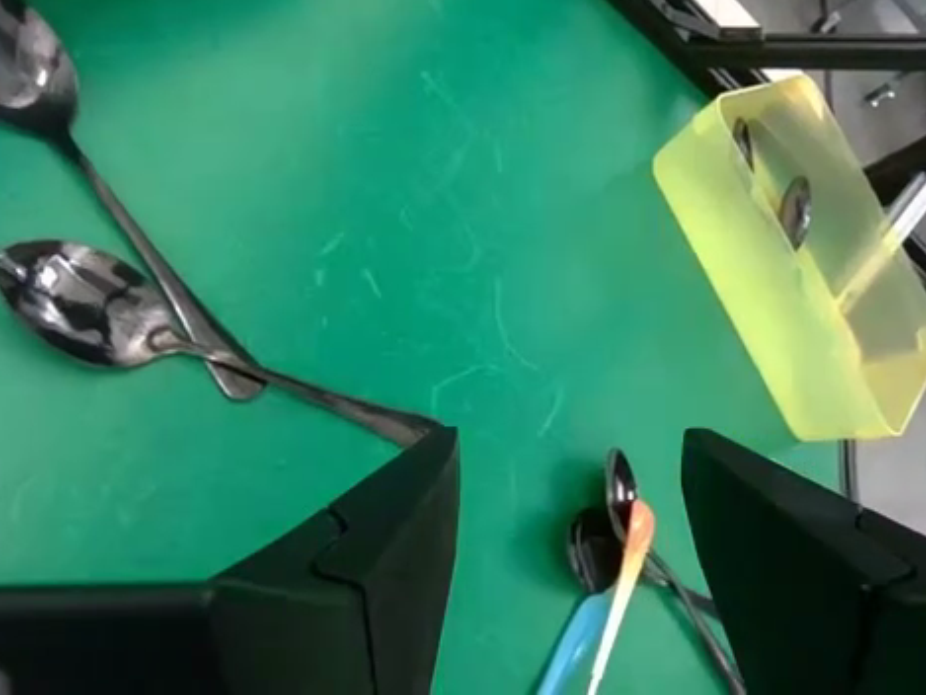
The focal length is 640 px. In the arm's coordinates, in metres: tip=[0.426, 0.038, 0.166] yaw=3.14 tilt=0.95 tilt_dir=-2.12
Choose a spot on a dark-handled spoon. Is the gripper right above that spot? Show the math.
Dark-handled spoon: pixel (618, 476)
Going straight down, the gripper lands at: (278, 548)
Error right in the picture ≈ 0.159 m
Error up in the picture ≈ 0.043 m
Picture right, in the arm's axes = (cos(yaw), sin(yaw)) = (cos(3.14), sin(3.14)) = (-1.000, 0.002)
Picture up, in the arm's axes = (-sin(yaw), cos(yaw)) = (-0.002, -1.000)
Move = error right · picture right + error up · picture up = 0.159 · (-1.000, 0.002) + 0.043 · (-0.002, -1.000) = (-0.159, -0.043) m
Goal = tip + move = (0.426, 0.038) + (-0.159, -0.043) = (0.267, -0.005) m
Distance to move = √((-0.159)² + (-0.043)²) = 0.165 m
Lined up (within 0.02 m)? 0.165 ≥ 0.02, so no
